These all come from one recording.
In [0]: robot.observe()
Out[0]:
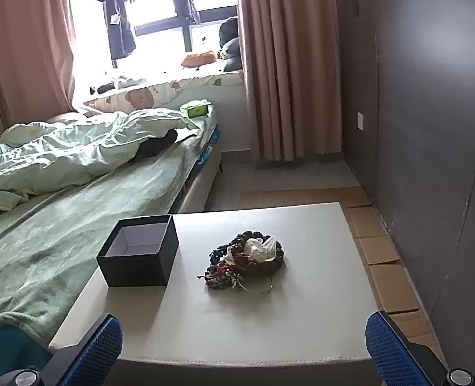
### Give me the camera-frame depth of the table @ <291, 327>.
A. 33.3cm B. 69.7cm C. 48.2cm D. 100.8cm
A

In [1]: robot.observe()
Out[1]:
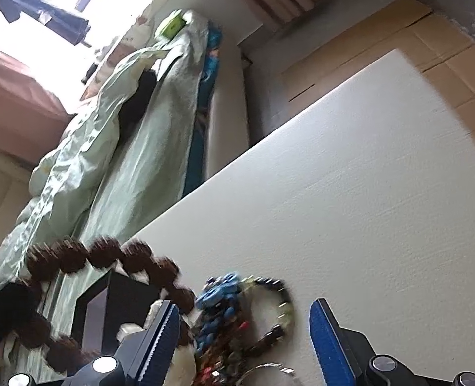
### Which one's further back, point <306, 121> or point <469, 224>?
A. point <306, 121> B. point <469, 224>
A

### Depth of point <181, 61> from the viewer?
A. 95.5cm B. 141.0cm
A

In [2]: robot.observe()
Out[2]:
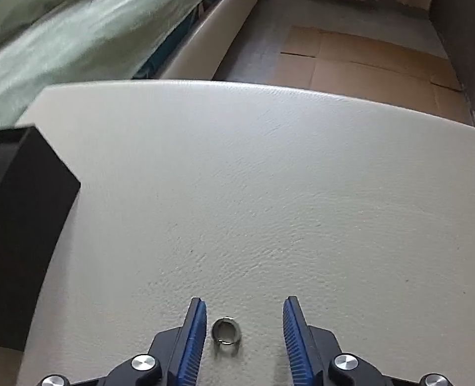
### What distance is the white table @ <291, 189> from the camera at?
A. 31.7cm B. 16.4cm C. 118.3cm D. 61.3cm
B

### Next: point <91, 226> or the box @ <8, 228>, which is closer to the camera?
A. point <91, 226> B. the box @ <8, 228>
B

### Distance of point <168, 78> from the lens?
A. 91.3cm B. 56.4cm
B

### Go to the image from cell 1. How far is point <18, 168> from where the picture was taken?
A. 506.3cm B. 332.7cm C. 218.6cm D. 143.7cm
C

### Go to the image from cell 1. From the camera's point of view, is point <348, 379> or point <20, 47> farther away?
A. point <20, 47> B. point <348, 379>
A

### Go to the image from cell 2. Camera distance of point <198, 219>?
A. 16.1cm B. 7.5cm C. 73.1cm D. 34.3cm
A

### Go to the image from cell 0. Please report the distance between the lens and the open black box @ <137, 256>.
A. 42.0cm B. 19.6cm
A

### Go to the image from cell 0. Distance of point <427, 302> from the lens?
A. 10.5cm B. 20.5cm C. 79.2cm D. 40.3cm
C

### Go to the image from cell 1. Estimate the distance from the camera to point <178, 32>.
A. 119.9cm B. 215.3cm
A

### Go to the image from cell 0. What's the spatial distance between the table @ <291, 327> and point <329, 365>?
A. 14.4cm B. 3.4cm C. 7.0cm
C

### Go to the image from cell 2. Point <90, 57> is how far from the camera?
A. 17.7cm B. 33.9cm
B

